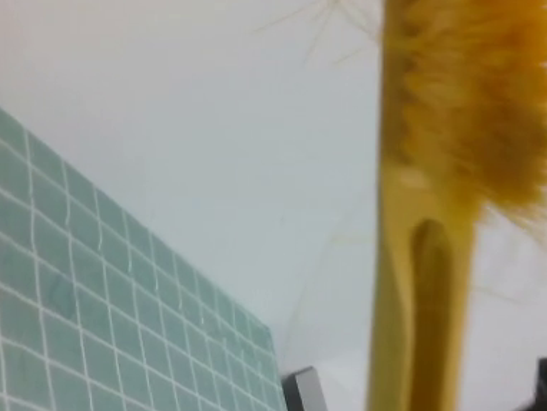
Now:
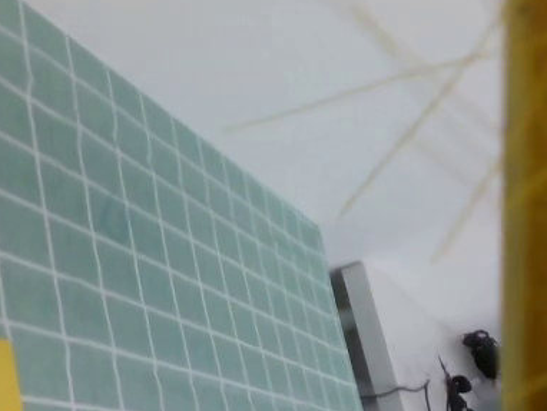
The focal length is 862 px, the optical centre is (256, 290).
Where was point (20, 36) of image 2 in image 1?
out of view
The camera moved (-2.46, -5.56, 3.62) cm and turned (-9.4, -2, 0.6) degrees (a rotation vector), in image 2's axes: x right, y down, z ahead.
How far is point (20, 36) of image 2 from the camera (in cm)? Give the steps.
In image 1: out of view, so can't triangulate
Estimated depth ~ 59.8 cm
